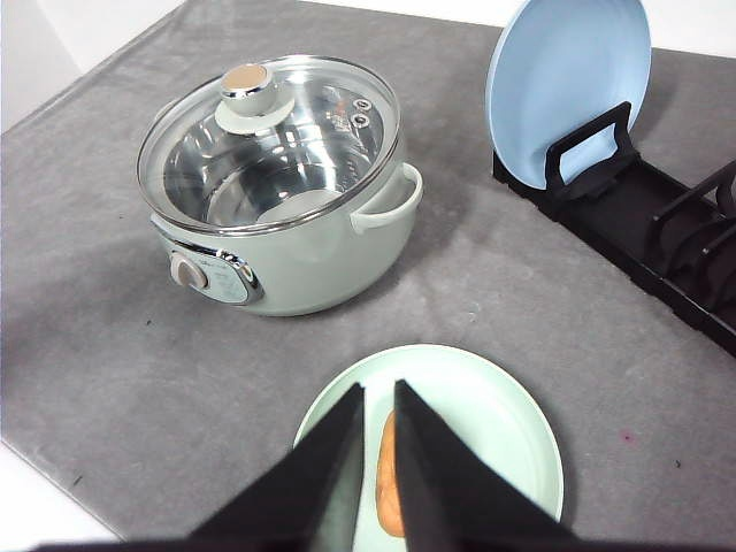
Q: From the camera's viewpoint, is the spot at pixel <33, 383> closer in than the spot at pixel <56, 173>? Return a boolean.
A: true
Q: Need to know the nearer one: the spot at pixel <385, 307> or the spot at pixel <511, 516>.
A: the spot at pixel <511, 516>
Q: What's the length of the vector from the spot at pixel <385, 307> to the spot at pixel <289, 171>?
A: approx. 19.4cm
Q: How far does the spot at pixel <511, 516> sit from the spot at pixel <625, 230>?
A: approx. 49.4cm
